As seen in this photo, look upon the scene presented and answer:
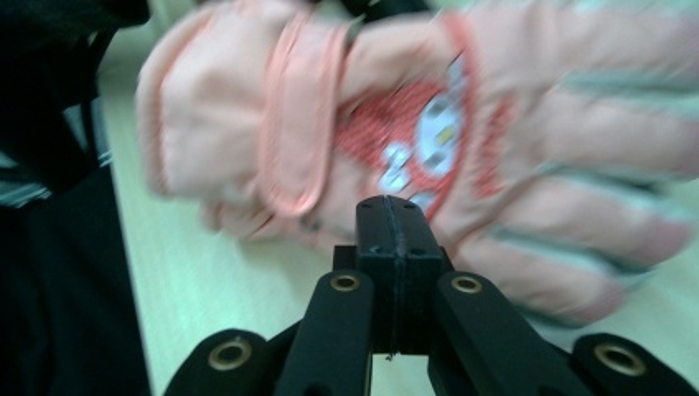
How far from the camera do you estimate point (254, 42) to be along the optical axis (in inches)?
5.48

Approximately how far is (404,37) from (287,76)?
4.5 centimetres

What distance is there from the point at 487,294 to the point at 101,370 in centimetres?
28.3

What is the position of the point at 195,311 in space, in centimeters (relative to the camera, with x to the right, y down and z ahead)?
(-8.0, 5.9, 18.5)

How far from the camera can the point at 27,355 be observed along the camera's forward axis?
9.92 inches

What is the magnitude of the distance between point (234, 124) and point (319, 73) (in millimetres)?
40

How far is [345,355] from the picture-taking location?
5.0 cm

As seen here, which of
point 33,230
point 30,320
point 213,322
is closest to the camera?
point 213,322

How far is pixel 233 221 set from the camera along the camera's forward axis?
0.183m

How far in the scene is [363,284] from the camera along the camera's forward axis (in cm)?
6.7

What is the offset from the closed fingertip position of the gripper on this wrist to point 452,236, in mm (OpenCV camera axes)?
(27, 7, 13)

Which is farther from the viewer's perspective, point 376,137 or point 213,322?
point 213,322

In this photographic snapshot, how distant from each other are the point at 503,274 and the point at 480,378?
0.270 ft

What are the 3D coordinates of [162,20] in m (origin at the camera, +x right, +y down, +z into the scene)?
(-0.186, -0.176, 0.354)

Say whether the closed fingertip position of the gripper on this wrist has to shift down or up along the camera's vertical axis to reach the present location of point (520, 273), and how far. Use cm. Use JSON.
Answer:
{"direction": "down", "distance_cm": 2.1}

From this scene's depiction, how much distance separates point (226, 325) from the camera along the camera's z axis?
0.178m

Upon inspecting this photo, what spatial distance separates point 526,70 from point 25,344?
13.97 inches

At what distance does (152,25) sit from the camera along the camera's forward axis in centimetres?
35.2

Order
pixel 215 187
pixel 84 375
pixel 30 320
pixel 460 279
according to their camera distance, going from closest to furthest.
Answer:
pixel 460 279 → pixel 215 187 → pixel 84 375 → pixel 30 320

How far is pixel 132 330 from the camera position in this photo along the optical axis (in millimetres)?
253

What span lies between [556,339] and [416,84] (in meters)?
0.113

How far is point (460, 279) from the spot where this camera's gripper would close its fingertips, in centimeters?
4.6

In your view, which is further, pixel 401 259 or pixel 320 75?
pixel 320 75

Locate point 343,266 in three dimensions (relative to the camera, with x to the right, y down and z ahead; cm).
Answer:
(-0.1, 1.6, 8.5)

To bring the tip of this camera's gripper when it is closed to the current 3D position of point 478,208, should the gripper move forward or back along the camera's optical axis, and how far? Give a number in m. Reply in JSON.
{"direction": "forward", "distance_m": 0.020}

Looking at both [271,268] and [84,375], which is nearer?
[271,268]

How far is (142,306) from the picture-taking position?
0.626ft
